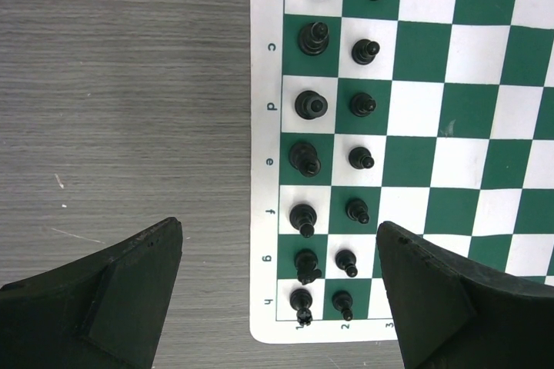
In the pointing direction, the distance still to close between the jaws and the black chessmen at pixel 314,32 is 4.0 inches.
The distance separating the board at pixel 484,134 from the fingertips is 7.0 inches.
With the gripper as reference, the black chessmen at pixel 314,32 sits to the right.
